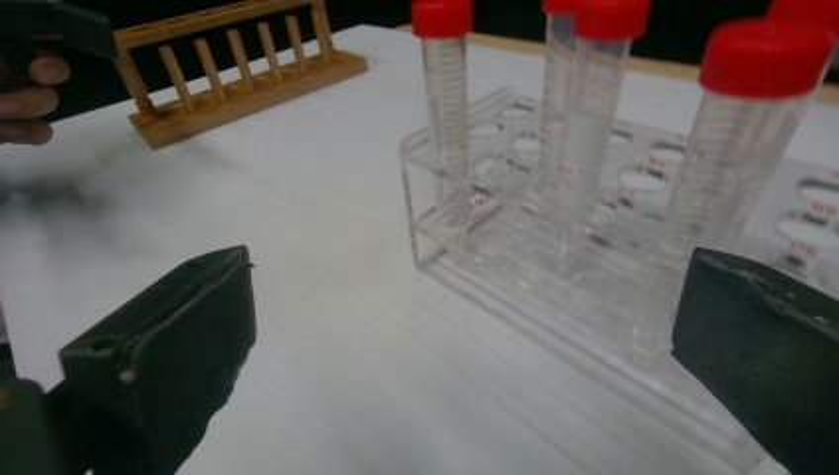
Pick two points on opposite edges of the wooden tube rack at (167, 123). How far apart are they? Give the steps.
Physical span: about 20.5 cm
Edge pixels: (129, 92), (328, 26)
Apparent span = sqrt((328 - 129)^2 + (92 - 26)^2) = 210 px
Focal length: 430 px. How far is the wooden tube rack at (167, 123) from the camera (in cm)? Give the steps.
Distance = focal length * physical span / apparent span = 430 * 20.5 / 210 = 42.0 cm
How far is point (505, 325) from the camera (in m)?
0.195
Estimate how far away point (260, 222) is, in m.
0.276
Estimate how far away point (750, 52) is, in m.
0.086
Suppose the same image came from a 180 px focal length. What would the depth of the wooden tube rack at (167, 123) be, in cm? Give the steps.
Distance = focal length * physical span / apparent span = 180 * 20.5 / 210 = 17.6 cm
